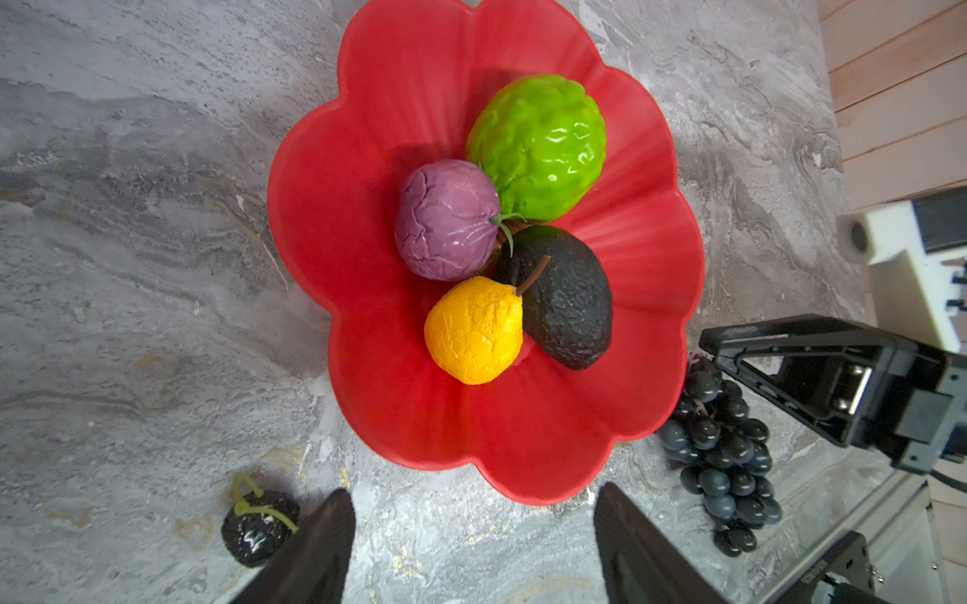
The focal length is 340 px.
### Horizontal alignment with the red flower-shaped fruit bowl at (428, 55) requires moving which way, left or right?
Left, as far as I can tell.

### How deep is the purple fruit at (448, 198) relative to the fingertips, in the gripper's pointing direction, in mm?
101 millimeters forward.

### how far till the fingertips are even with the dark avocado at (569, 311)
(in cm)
10.1 centimeters forward.

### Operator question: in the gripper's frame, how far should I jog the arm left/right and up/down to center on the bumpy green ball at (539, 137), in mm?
The alignment correction needed for the bumpy green ball at (539, 137) in gripper coordinates is 34 millimeters to the right and 84 millimeters up.

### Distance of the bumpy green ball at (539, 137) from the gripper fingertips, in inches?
The fingertips are 6.0 inches from the bumpy green ball at (539, 137).

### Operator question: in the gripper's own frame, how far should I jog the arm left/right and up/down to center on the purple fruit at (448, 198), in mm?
The sideways and vertical offset from the gripper's axis to the purple fruit at (448, 198) is 10 millimeters to the left and 61 millimeters up.

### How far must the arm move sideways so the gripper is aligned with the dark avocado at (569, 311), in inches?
2.1 inches to the right, approximately.

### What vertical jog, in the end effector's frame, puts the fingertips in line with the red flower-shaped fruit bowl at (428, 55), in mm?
The TCP, moving up or down in gripper coordinates to center on the red flower-shaped fruit bowl at (428, 55), needs to go 120 millimeters up.

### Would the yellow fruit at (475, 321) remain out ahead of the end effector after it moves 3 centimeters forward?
Yes

